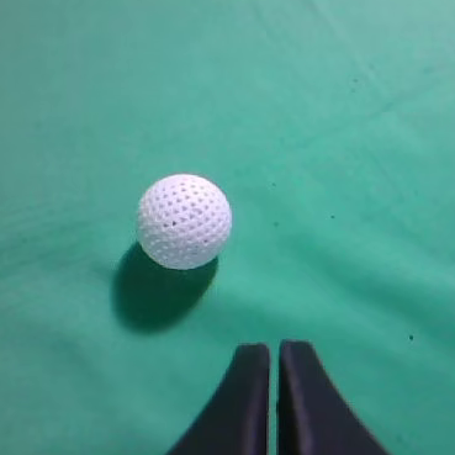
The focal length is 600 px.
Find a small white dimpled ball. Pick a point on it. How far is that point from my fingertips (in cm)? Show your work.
Where the fingertips would meet: pixel (277, 389), depth ≈ 12.0 cm
Small white dimpled ball: pixel (185, 218), depth ≈ 23.6 cm
Forward = object depth − fingertip depth = 23.6 − 12.0 = 11.6 cm
Right of the fingertips ≈ -3.4 cm
Down from the fingertips ≈ -3.6 cm
Total distance = √(forward² + right² + down²) = √(11.6² + (-3.4)² + (-3.6)²) = 12.6 cm
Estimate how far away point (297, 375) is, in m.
0.10
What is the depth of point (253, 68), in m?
0.32
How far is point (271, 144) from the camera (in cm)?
29.6
